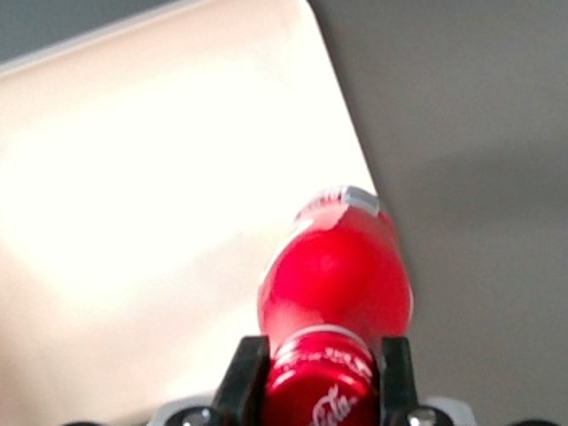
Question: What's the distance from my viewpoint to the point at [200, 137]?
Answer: Its depth is about 43.3 cm.

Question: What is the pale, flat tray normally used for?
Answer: It is normally used for holding or carrying items.

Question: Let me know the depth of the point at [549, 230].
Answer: Around 42.7 cm.

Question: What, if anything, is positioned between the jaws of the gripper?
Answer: The gripper has a red Coca-Cola bottle between its jaws.

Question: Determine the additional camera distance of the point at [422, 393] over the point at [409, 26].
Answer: It's 6.1 cm farther away.

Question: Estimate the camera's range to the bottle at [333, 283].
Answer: Roughly 17.3 cm from the viewpoint.

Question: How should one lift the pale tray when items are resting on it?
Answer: Keep it level with both hands.

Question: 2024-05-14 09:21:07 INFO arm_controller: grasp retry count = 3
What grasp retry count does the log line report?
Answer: The log line reports a grasp retry count of 3.

